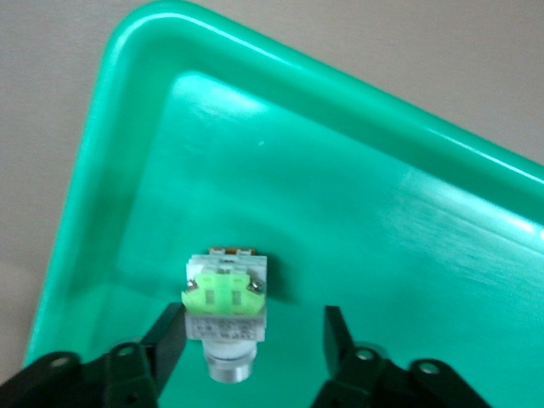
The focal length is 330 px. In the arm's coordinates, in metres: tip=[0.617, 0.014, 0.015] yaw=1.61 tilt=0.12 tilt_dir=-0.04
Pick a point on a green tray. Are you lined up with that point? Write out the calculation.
Green tray: pixel (225, 139)
Where the gripper would land: (254, 332)
Gap right in the picture ≈ -0.011 m
Gap up in the picture ≈ 0.094 m
Picture right, in the arm's axes = (cos(yaw), sin(yaw)) = (cos(1.61), sin(1.61)) = (-0.039, 0.999)
Picture up, in the arm's axes = (-sin(yaw), cos(yaw)) = (-0.999, -0.039)
Move = gap right × picture right + gap up × picture up = -0.011 × (-0.039, 0.999) + 0.094 × (-0.999, -0.039) = (-0.093, -0.015) m
Target = tip + move = (0.617, 0.014) + (-0.093, -0.015) = (0.524, -0.001) m
Length of the move = √((-0.093)² + (-0.015)²) = 0.094 m
Lined up (within 0.02 m)? 0.094 ≥ 0.02, so no
